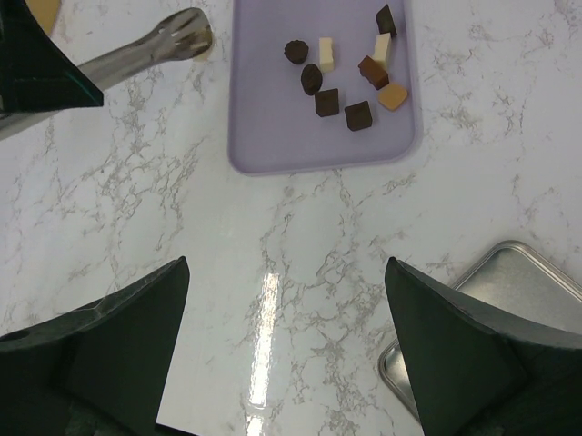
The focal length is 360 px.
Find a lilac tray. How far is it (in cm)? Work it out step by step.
Pixel: (277, 133)
Opposite edges: (231, 87), (415, 87)
Apparent size = 415 - 231 = 184 px
True size ~ 22.7 cm
Distance from the camera = focal length * true size / apparent size = 360 * 22.7 / 184 = 44.4 cm
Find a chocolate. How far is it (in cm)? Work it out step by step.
Pixel: (312, 77)
Opposite edges: (311, 64), (311, 94)
Apparent size = 94 - 64 = 30 px
True size ~ 3.6 cm
Distance from the camera = focal length * true size / apparent size = 360 * 3.6 / 30 = 43.2 cm
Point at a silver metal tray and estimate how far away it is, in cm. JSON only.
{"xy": [512, 279], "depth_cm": 32.8}
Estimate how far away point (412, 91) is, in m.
0.385
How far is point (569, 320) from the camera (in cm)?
31.1
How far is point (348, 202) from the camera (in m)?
0.391
